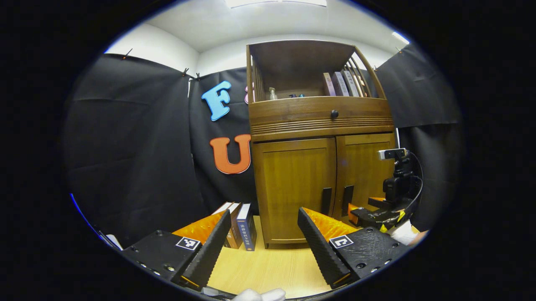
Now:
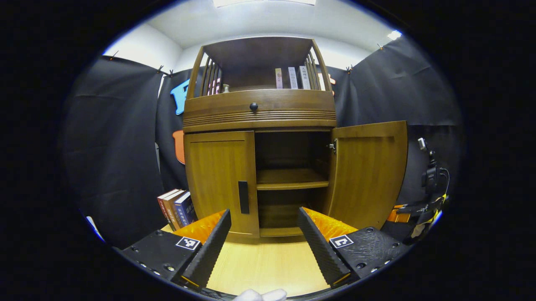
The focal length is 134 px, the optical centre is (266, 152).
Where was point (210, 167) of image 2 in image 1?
[288, 178]
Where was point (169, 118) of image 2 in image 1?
[204, 125]
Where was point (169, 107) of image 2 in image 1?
[202, 112]
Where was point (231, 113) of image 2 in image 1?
[310, 119]
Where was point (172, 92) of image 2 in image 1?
[204, 96]
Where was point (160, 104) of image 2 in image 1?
[191, 110]
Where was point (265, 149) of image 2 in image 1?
hidden
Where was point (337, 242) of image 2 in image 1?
on the gripper
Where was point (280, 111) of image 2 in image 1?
[355, 119]
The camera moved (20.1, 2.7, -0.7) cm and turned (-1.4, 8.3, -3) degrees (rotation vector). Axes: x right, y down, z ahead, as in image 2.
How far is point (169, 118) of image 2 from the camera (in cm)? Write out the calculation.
Match in image 1: (204, 125)
Lens distortion: too large to triangulate
Depth ≈ 85.0 cm
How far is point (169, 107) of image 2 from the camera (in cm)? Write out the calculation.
Match in image 1: (202, 112)
Lens distortion: too large to triangulate
Depth ≈ 84.0 cm
